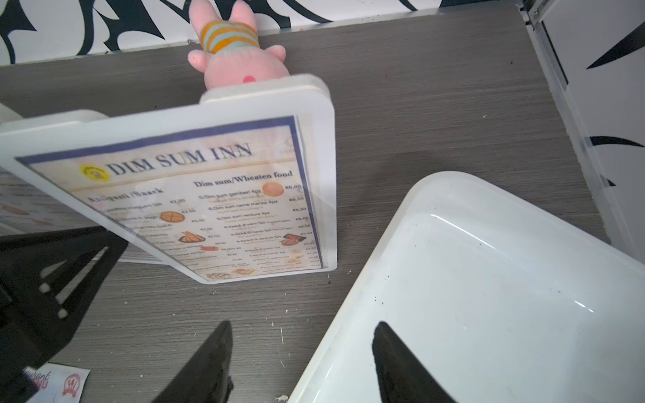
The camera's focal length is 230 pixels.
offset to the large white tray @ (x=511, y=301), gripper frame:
Right by 21.1 centimeters, down by 10.5 centimeters, forward by 10.9 centimeters.
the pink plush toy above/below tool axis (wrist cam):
Up by 10.9 centimeters.
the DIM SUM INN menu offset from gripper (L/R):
Left by 6.3 centimeters.
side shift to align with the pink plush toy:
Left by 9.4 centimeters.
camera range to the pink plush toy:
26.3 centimeters.
